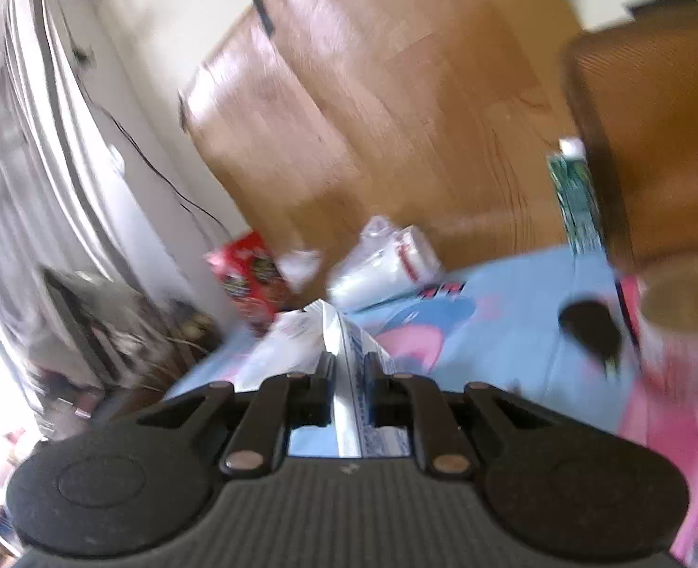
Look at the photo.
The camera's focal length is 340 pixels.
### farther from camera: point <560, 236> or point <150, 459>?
point <560, 236>

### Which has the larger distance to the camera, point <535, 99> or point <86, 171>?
point <86, 171>

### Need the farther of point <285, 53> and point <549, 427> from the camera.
point <285, 53>

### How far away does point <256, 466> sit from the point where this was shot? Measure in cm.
approx. 5.6 cm

